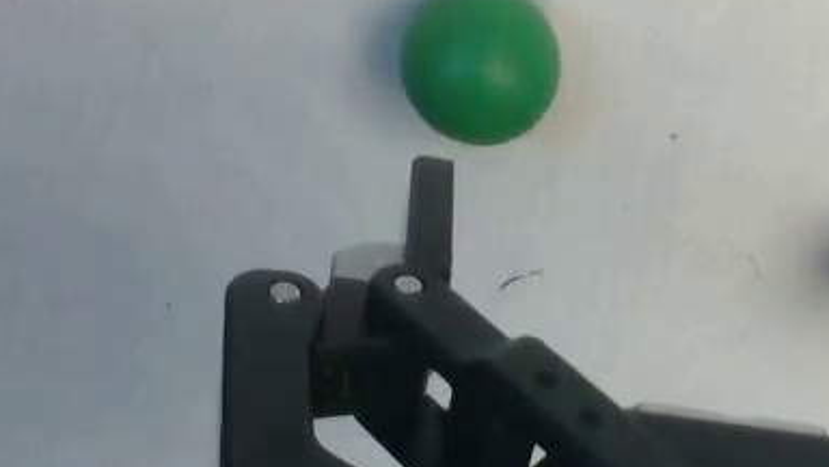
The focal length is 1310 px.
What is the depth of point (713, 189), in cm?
42.2
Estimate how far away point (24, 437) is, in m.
0.491
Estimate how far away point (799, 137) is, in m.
0.410
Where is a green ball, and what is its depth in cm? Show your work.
Location: (478, 63)
Endpoints: (402, 62), (558, 62)
Size in the image = 558 - 402 = 156 px
Physical size ~ 4.3 cm
Depth = focal length * physical size / size in the image = 1310 * 4.3 / 156 = 36.1 cm
